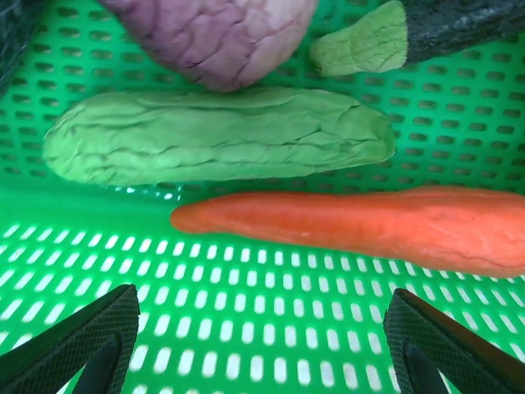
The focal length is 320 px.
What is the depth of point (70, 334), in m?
0.066
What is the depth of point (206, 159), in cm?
16.8
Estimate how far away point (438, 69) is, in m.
0.177
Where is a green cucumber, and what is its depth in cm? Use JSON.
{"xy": [128, 139], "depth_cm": 16.5}
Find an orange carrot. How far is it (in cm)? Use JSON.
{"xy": [436, 227], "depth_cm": 17.6}
